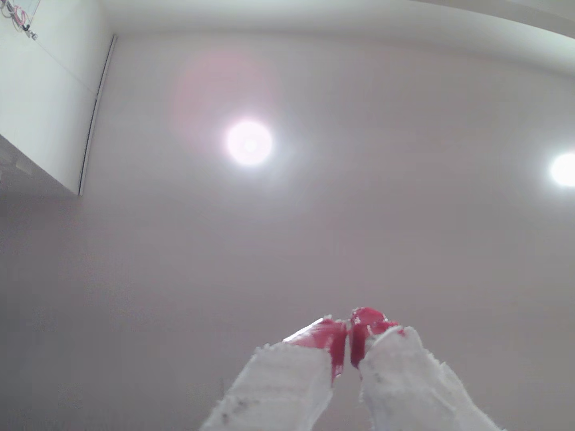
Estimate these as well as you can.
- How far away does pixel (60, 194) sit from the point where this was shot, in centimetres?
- Approx. 46.4 cm
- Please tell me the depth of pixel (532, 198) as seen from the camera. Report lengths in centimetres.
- Approx. 49.9 cm
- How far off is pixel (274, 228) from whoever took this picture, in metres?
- Approx. 0.480 m
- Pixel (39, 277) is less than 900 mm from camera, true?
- Yes
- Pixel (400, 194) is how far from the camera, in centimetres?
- Approx. 49.2 cm
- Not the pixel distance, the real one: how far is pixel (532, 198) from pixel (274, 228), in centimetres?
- Approx. 29.2 cm
